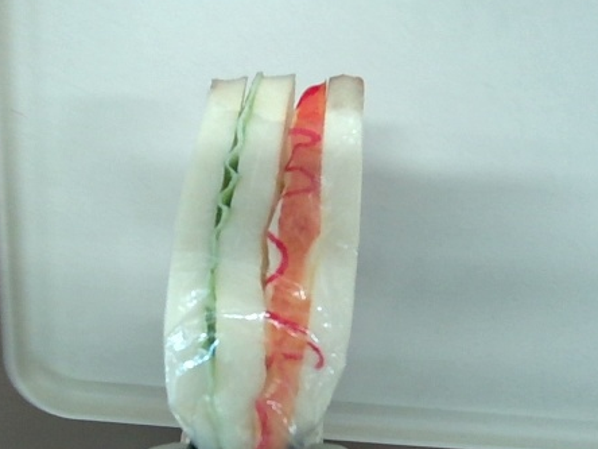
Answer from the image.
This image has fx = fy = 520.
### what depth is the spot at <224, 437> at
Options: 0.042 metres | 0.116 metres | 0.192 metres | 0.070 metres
0.116 metres

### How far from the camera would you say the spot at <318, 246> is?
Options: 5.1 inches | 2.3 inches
5.1 inches

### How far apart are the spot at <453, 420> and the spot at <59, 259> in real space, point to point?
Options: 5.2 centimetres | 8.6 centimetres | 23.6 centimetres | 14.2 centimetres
23.6 centimetres

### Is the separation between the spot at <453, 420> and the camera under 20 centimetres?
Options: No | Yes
No

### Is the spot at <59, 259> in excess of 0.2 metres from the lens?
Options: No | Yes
Yes

